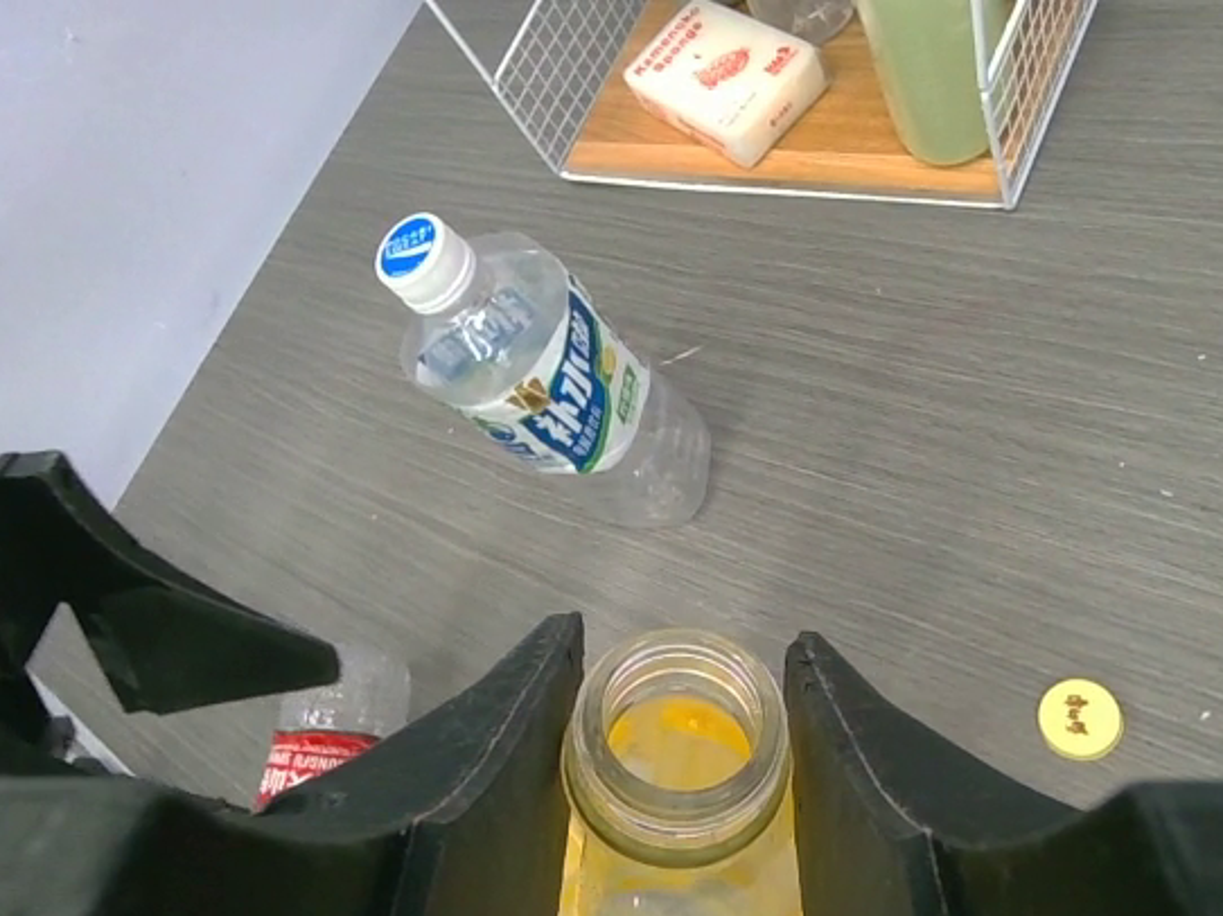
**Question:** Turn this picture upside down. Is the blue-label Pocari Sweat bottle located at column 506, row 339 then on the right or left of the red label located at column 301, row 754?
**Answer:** left

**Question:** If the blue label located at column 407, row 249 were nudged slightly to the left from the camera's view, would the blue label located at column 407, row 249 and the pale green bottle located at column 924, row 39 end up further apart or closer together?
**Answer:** further apart

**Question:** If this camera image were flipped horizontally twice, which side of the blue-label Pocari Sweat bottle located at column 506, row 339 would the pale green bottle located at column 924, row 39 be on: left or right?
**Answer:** right

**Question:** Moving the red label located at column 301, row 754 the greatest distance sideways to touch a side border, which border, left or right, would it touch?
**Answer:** right

